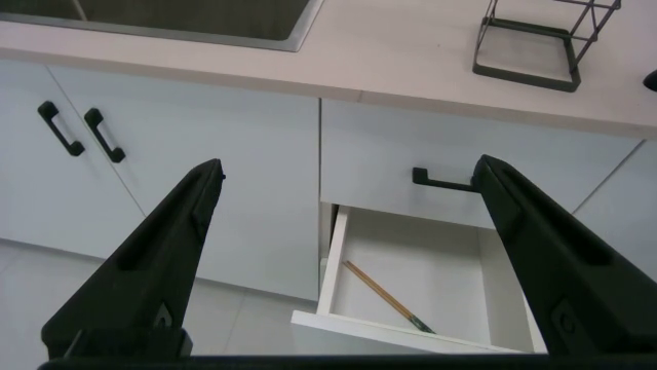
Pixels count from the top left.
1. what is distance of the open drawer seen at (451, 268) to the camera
It's roughly 63.8 cm from the lens.
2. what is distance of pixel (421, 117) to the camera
It's roughly 38.2 cm from the lens.
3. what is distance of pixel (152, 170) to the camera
It's roughly 54.5 cm from the lens.
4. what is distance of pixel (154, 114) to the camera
It's roughly 45.4 cm from the lens.
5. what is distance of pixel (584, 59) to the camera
It's roughly 40.5 cm from the lens.
